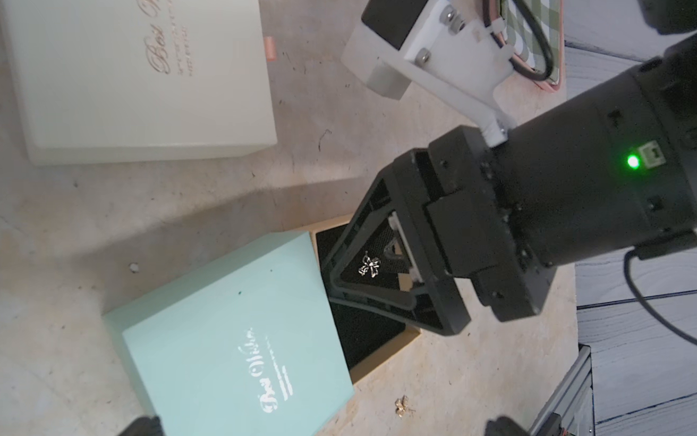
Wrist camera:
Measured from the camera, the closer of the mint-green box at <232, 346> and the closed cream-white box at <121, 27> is the closed cream-white box.
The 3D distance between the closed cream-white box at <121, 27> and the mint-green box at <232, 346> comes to 12.0cm.
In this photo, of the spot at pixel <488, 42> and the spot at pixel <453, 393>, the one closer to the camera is the spot at pixel <488, 42>.
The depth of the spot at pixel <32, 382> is 12.2cm.
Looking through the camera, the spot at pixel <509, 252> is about 12.3cm away.
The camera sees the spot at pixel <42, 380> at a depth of 12.4cm.
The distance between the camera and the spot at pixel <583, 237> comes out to 12.7cm.
